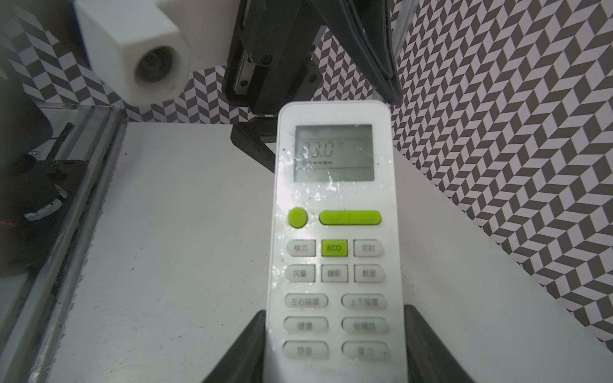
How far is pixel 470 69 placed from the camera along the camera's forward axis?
19.77 inches

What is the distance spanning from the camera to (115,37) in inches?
3.07

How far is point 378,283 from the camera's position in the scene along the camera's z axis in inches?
3.39

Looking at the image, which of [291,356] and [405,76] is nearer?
[291,356]

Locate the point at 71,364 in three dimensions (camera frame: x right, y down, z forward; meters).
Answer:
(-0.241, 0.145, 0.202)

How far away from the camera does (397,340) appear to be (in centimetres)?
8.1

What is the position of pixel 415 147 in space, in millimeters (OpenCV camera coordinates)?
(272, -147, 645)

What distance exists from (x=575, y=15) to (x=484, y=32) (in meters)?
0.14

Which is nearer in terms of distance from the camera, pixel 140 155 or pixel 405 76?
pixel 140 155

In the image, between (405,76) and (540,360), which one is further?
(405,76)

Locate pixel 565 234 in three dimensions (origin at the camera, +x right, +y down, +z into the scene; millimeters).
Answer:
(431, 58, 384)

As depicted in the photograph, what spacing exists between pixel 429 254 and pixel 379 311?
38.7cm

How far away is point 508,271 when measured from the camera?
0.44m

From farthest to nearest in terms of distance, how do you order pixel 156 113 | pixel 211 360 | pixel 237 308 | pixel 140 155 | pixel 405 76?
pixel 405 76 > pixel 156 113 > pixel 140 155 > pixel 237 308 > pixel 211 360

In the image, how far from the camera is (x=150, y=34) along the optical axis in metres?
0.09

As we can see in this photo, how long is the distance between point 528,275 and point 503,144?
10.30 inches

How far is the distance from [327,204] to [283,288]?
37 millimetres

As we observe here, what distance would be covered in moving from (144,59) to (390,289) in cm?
13.5

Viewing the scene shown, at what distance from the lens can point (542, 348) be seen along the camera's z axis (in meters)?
0.33

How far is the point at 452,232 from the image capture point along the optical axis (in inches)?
19.26

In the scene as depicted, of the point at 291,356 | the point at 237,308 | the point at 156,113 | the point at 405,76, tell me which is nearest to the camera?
the point at 291,356

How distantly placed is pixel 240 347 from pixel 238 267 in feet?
0.84

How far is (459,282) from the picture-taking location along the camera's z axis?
0.38 metres
